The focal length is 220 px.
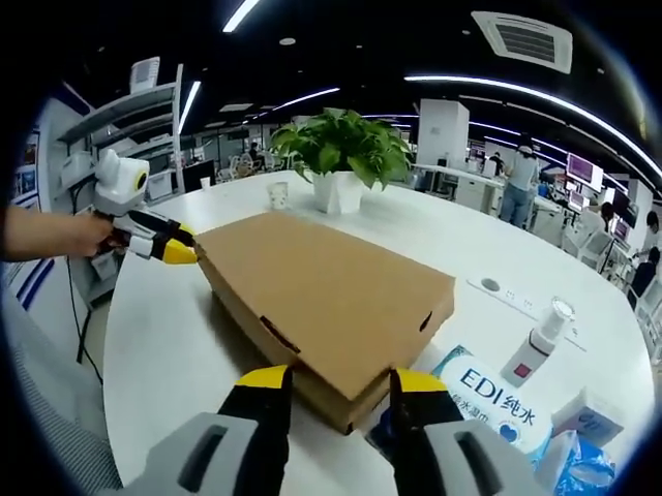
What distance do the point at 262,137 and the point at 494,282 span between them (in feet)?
23.86

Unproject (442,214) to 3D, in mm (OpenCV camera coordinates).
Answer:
(351, -184, 680)

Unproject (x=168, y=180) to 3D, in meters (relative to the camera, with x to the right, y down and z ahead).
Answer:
(-1.627, -0.826, 1.457)

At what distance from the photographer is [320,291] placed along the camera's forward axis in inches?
5.89

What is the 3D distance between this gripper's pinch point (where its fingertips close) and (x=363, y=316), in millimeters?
26

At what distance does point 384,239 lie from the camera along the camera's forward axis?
480 millimetres

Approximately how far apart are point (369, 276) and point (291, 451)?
16.2 cm

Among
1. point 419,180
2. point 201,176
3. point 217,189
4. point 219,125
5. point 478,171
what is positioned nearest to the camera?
point 217,189

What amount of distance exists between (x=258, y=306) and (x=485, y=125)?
6996 mm

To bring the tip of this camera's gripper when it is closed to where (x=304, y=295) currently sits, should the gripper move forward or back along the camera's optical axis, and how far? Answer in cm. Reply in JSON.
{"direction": "forward", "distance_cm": 1.9}

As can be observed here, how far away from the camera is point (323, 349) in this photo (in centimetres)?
11.0

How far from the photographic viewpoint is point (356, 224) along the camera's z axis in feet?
1.80

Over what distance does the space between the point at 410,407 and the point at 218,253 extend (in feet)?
0.68

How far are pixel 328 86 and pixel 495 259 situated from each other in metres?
5.62

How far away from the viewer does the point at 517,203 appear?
180.2cm

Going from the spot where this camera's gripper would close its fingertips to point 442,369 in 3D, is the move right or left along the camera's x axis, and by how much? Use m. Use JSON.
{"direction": "right", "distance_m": 0.066}

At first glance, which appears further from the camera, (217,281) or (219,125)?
(219,125)

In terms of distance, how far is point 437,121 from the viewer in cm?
402.3

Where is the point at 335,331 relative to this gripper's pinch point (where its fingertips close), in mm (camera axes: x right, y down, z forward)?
(-14, -19, -7)

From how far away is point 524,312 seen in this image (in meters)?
0.26

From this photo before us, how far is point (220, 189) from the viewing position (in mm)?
1076

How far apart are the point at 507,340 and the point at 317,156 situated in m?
0.56

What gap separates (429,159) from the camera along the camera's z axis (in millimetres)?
4512

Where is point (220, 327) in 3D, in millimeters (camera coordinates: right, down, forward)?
(-155, 77, 246)

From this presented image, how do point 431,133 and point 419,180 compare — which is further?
point 431,133

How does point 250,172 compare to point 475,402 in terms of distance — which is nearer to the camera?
point 475,402

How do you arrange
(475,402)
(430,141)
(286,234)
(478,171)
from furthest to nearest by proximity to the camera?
(430,141), (478,171), (286,234), (475,402)
